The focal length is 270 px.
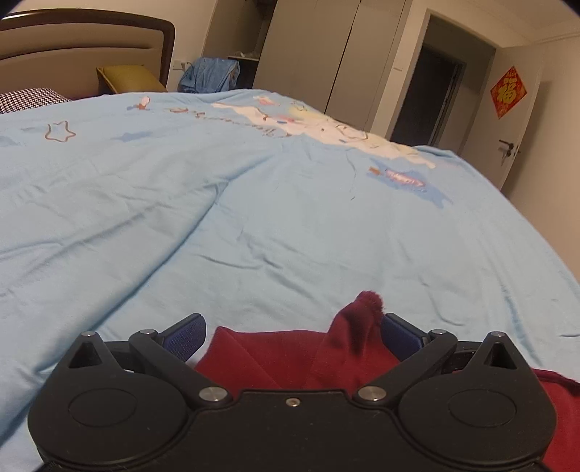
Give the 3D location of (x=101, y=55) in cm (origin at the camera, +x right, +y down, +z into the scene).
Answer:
(-111.9, -111.1, 94.3)

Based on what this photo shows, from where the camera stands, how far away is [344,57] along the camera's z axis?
213.4cm

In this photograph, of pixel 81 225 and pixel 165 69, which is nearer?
pixel 81 225

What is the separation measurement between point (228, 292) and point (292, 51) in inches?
111.48

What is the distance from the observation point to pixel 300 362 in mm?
147

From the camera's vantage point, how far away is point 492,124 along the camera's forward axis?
1.759 meters

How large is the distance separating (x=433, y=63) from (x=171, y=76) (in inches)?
139.40

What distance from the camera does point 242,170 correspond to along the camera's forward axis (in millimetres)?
406

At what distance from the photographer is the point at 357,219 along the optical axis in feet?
1.262

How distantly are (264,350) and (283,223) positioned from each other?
0.185 meters

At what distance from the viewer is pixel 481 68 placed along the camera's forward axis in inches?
93.81

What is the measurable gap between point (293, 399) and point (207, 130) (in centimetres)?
66.7

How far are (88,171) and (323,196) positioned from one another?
364mm

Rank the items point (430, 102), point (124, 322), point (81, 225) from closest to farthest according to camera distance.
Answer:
point (124, 322)
point (81, 225)
point (430, 102)

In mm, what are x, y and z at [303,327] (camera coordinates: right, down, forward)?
(6, 61, 201)

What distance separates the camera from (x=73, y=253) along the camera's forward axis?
0.550 ft

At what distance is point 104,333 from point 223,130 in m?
0.614

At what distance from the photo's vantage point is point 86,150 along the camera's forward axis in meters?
0.351

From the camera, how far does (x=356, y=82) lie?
224.0 centimetres

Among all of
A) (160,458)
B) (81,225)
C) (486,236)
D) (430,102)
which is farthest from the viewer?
(430,102)

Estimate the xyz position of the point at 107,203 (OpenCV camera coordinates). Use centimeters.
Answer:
(-20.0, -4.7, 23.7)

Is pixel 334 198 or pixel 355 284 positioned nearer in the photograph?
pixel 355 284

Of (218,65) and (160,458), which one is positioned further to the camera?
(218,65)
